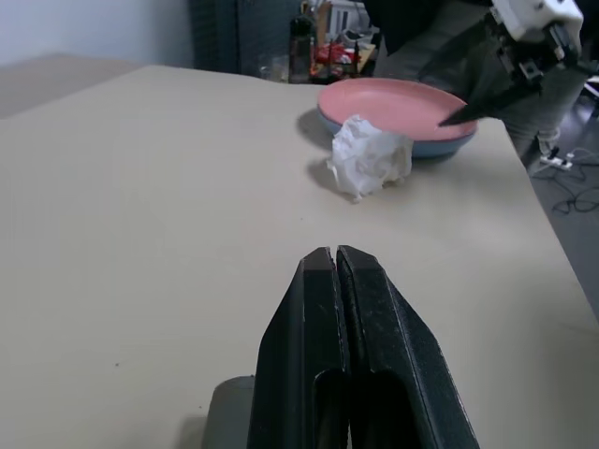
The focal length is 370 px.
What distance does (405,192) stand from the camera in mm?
332

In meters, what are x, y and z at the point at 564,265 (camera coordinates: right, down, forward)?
(0.193, 0.028, 0.266)

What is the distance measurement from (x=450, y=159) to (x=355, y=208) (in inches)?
6.00

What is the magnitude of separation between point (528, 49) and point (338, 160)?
160 millimetres

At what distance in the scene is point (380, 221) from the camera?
29.5 centimetres

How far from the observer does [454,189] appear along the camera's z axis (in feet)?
1.119

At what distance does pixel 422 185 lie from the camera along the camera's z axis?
1.124ft

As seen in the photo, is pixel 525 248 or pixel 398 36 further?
pixel 398 36

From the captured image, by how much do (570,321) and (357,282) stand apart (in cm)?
21.9

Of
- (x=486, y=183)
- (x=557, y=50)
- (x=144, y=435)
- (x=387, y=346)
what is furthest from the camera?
(x=486, y=183)

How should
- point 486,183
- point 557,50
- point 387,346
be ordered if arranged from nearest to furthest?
1. point 387,346
2. point 557,50
3. point 486,183

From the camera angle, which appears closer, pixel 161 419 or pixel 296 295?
pixel 296 295

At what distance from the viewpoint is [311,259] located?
3.31 inches

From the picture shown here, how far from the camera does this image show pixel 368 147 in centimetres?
33.3

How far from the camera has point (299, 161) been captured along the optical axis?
37.0 centimetres

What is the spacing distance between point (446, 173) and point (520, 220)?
3.33 inches

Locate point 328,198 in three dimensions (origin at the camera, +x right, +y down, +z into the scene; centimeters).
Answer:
(2.4, -2.4, 31.8)

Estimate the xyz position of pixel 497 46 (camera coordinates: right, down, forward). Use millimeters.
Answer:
(153, -140, 282)

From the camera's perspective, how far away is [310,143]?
1.330ft

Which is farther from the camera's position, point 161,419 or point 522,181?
point 522,181

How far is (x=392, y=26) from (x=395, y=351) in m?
0.909

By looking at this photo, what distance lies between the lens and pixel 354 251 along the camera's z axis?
0.283 ft

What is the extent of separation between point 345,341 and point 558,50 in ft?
0.935
